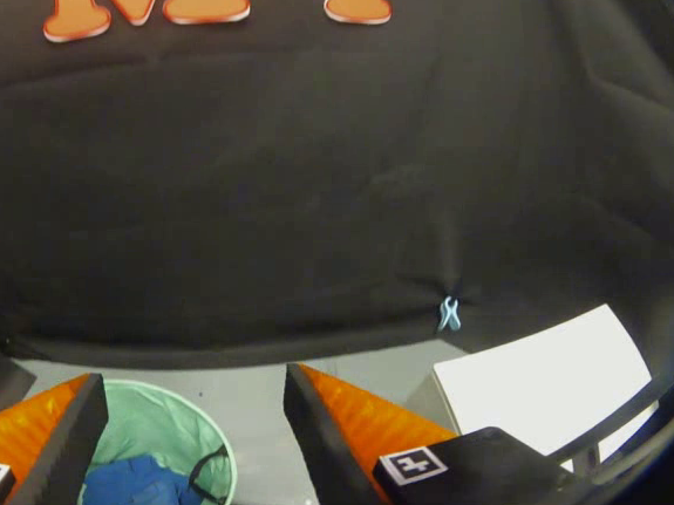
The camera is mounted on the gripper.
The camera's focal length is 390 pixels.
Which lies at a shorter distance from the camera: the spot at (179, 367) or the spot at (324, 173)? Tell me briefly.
The spot at (324, 173) is closest.
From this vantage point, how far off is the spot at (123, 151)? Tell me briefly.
The camera is 580 mm from the spot at (123, 151).
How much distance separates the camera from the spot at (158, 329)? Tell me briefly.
I'd estimate 916 mm.
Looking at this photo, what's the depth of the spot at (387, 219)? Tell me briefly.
Roughly 970 mm.
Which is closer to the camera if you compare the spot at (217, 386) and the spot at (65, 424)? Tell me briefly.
The spot at (65, 424), by the look of it.
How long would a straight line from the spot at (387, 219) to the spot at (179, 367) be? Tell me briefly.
760 mm
